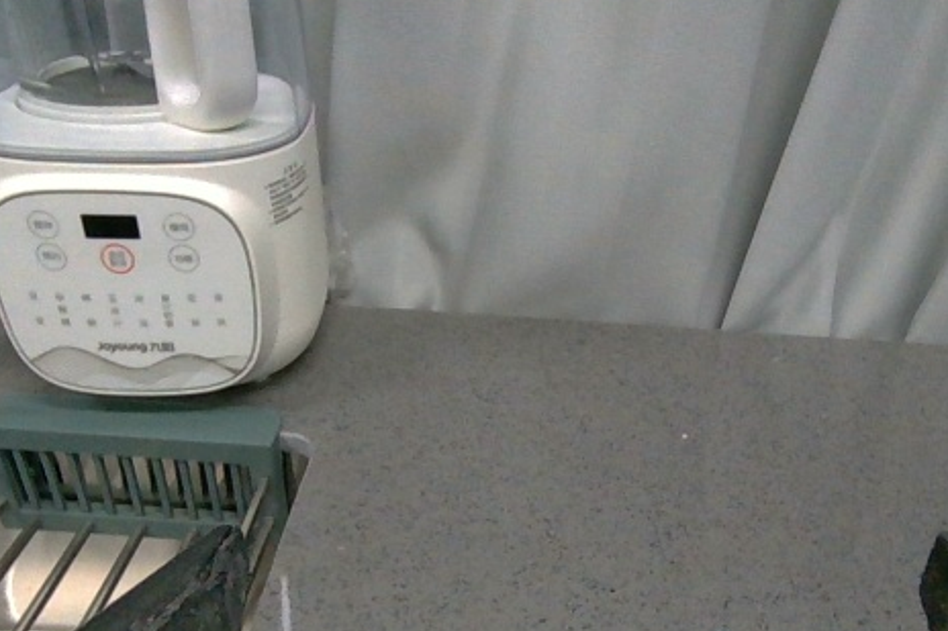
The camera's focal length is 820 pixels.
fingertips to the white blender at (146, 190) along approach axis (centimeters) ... 36.2
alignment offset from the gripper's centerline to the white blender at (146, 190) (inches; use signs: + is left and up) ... [8.0, -2.1]
